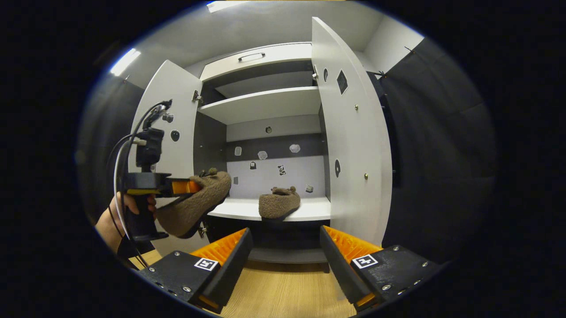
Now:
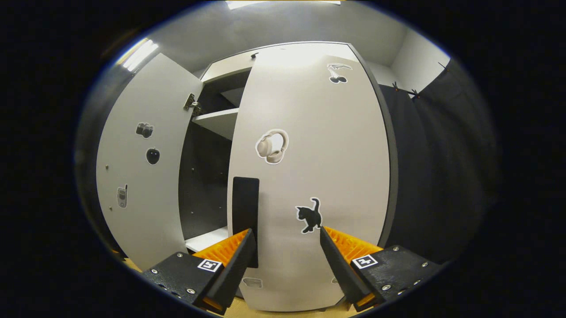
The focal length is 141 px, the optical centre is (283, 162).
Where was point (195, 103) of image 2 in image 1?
[199, 97]
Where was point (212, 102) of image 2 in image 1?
[209, 95]
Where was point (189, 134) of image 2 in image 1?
[197, 120]
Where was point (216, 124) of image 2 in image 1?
[214, 112]
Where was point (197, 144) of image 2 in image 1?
[203, 128]
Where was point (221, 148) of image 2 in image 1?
[220, 131]
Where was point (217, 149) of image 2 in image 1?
[217, 131]
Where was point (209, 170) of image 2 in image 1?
[213, 149]
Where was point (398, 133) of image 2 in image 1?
hidden
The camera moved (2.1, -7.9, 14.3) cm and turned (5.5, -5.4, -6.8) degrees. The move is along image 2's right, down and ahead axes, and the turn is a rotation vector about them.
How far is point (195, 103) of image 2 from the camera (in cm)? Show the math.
Same point in image 1: (199, 97)
Lens distortion: too large to triangulate
Depth by eye ≈ 34.5 cm
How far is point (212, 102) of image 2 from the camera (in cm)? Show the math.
Same point in image 1: (209, 95)
Lens distortion: too large to triangulate
Depth by eye ≈ 43.5 cm
